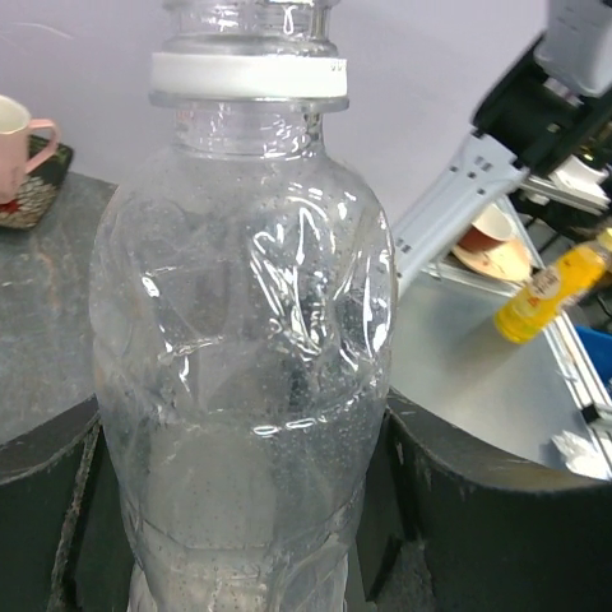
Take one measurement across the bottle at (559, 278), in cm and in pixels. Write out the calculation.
Physical span ≈ 6.2 cm
Edge pixels: (548, 265), (576, 298)
Span in the image = √((576 - 548)² + (298 - 265)²) = 43 px
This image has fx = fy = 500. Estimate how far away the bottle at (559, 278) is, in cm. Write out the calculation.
Distance from the camera = focal length × physical span / span in the image = 500 × 6.2 / 43 = 72.1 cm
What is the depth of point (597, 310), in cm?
251.8
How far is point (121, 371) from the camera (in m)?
0.07
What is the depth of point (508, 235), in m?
0.91
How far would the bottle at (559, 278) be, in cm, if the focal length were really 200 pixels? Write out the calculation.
Distance from the camera = focal length × physical span / span in the image = 200 × 6.2 / 43 = 28.8 cm
